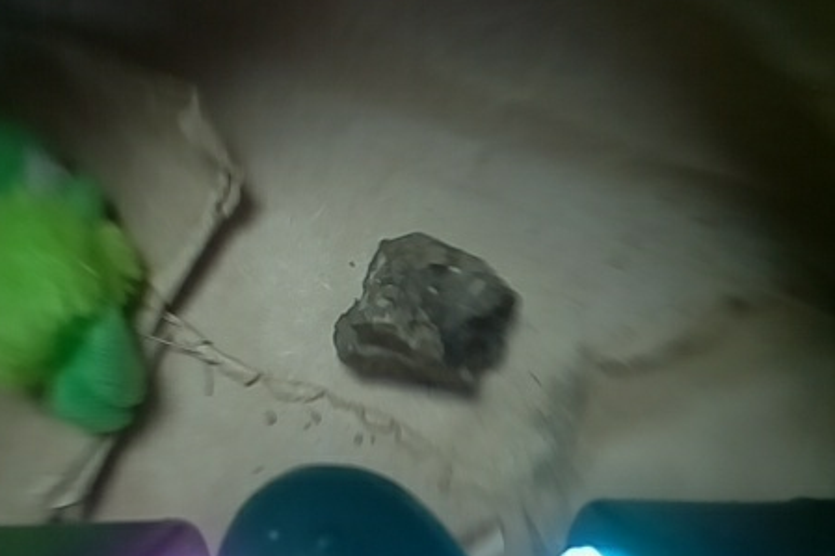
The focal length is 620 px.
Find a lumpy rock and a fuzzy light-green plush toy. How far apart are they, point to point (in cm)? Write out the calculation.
Lumpy rock: at (432, 317), depth ≈ 12.1 cm
Fuzzy light-green plush toy: at (26, 276), depth ≈ 11.9 cm
Gap across the image ≈ 8.1 cm
Depth gap = 12.1 − 11.9 = 0.2 cm
Straight-line distance = √(gap across the image² + depth gap²) = √(8.1² + 0.2²) = 8.1 cm
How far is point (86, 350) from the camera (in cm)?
12.7
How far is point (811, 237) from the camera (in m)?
0.13
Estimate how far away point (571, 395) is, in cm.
14.0
